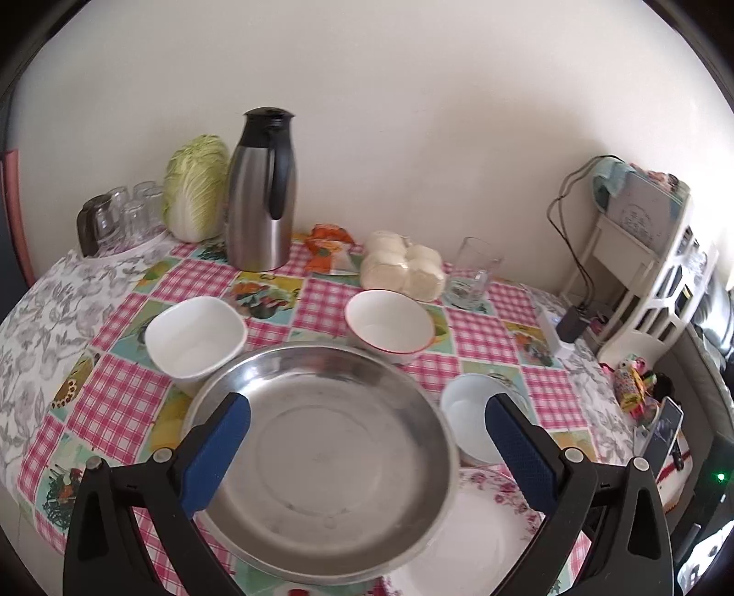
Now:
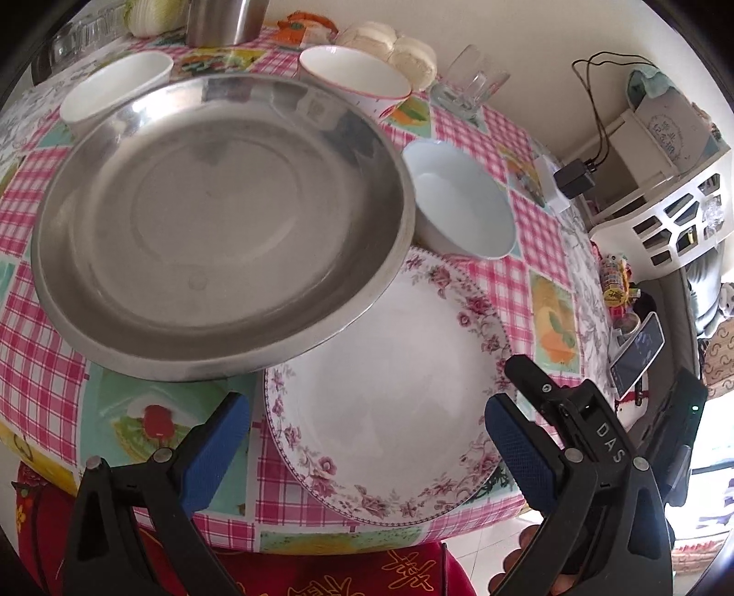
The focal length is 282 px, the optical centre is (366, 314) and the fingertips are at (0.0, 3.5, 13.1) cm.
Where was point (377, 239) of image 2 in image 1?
[436, 478]
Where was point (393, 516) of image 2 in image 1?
out of view
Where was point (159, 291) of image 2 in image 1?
[303, 530]
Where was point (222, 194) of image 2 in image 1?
[323, 455]
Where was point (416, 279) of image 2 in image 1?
[462, 484]
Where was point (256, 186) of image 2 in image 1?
[345, 448]
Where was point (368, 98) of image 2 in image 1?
[406, 355]
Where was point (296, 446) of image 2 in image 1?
out of view
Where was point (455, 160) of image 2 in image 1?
[477, 383]
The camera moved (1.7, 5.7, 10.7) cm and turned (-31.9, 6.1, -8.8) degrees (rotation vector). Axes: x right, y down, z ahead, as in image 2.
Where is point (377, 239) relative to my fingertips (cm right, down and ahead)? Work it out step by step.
In image 1: (436, 478)
Lens distortion: too large to triangulate
Estimated depth ≈ 15.2 cm
Right of the camera ≈ 0.6 cm
Down from the camera ≈ -4.2 cm
Offset = (right, down, depth) - fingertips = (0.6, -4.2, 15.2) - (0.0, 3.5, 13.1) = (0.6, -7.7, 2.1) cm
Between the fingers? no
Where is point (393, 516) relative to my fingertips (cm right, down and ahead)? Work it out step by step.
In image 1: out of view, so can't triangulate
Estimated depth ≈ 13.6 cm
Right of the camera ≈ 1.7 cm
Down from the camera ≈ 12.0 cm
Offset = (right, down, depth) - fingertips = (1.7, 12.0, 13.6) - (0.0, 3.5, 13.1) = (1.7, 8.5, 0.5) cm
Between the fingers? no
